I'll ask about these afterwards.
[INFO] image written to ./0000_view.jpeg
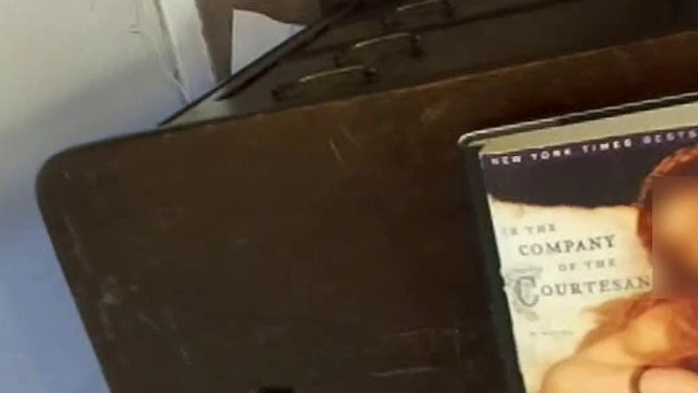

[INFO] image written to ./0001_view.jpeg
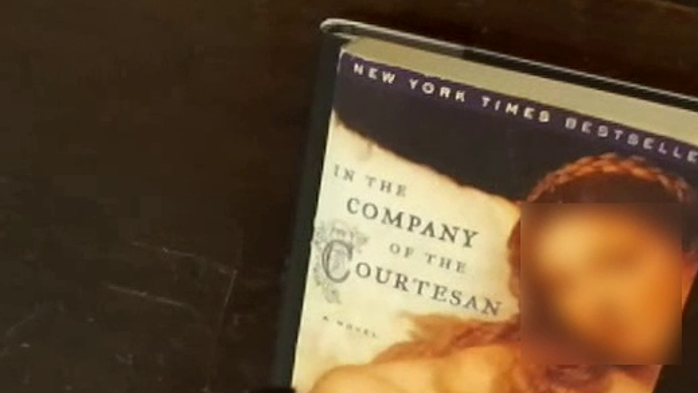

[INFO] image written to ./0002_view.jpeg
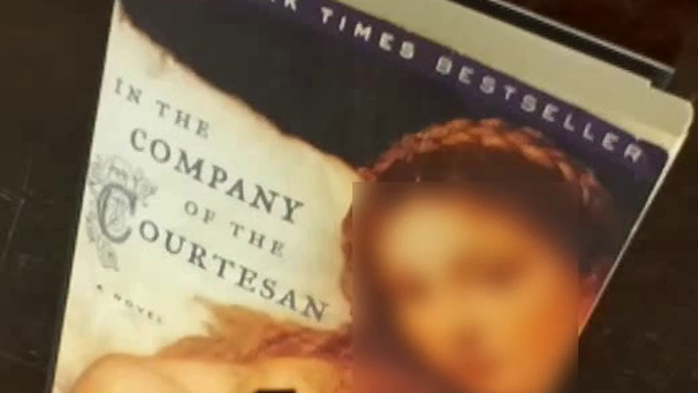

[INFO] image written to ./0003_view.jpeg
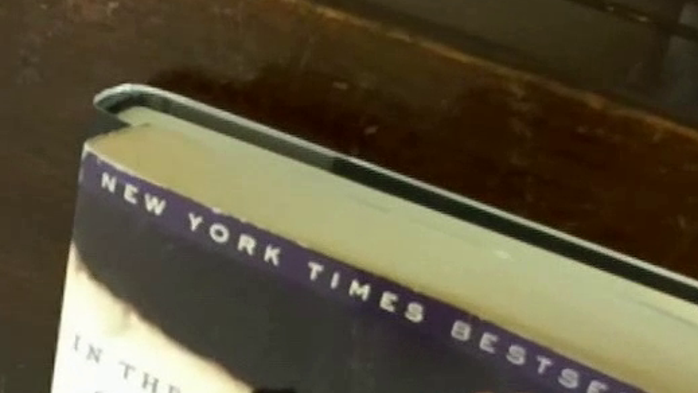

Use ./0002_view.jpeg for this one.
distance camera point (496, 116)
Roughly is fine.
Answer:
Roughly 22 centimeters.
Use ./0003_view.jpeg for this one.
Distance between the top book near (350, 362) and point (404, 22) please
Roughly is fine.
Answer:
Roughly 8 centimeters.
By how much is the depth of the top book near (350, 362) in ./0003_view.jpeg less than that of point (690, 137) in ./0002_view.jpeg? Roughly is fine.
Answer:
8 centimeters.
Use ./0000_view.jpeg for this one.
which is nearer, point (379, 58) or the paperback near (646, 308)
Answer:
The paperback near (646, 308).
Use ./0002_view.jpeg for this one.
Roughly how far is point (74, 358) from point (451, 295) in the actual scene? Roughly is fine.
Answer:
Roughly 12 centimeters.
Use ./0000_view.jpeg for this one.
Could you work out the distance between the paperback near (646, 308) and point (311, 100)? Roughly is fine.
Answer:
Roughly 21 centimeters.
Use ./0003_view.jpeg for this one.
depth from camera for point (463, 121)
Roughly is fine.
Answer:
Roughly 21 centimeters.
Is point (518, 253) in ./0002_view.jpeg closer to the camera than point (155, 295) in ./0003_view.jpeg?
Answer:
No.
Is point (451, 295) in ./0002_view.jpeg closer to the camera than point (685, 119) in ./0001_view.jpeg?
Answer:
Yes.
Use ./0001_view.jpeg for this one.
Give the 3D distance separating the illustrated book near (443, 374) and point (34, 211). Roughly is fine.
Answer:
Roughly 20 centimeters.
